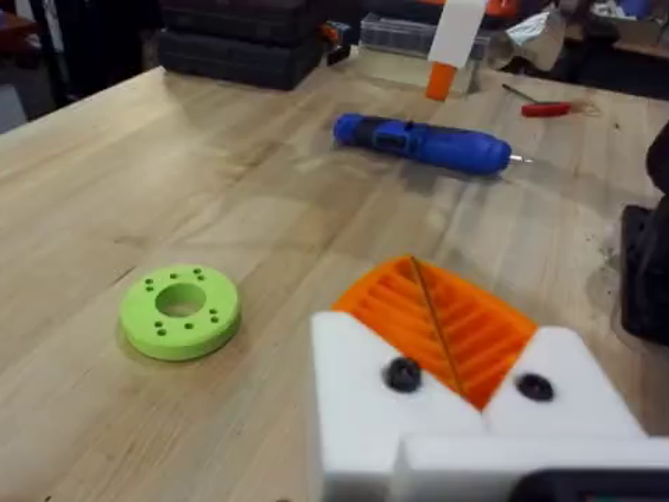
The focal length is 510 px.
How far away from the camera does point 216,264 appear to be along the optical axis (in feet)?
1.448

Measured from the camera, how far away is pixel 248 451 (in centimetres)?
30.4

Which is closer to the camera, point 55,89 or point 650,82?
point 650,82

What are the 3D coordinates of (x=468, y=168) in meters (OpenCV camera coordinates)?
(0.153, -0.095, 0.599)

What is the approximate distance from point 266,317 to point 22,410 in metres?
0.178

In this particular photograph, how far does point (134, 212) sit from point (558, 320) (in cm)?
39.6

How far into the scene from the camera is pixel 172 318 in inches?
14.06

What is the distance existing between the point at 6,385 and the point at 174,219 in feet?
0.707

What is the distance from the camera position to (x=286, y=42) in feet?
2.458

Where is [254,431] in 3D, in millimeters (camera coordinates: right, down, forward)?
(-51, 113, 315)

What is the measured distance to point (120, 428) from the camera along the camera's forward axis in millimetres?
306

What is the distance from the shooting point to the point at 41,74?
8.498 feet

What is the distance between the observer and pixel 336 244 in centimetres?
47.9

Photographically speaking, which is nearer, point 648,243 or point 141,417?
point 141,417

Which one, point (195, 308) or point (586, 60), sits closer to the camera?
point (195, 308)

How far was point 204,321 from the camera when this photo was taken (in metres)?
0.358

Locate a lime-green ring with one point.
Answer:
(179, 310)

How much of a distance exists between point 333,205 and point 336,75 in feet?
1.311
